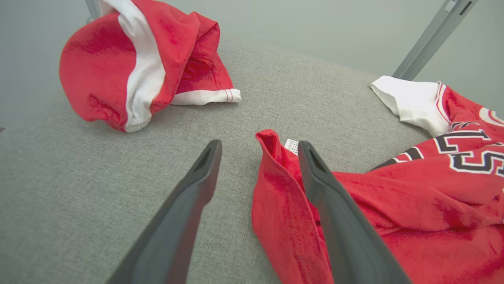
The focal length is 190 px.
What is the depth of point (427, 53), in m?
0.561
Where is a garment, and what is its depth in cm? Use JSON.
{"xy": [140, 63], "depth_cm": 16.6}
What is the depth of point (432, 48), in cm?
54.9
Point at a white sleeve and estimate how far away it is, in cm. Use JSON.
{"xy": [412, 99], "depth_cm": 26.1}
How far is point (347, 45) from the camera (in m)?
0.600
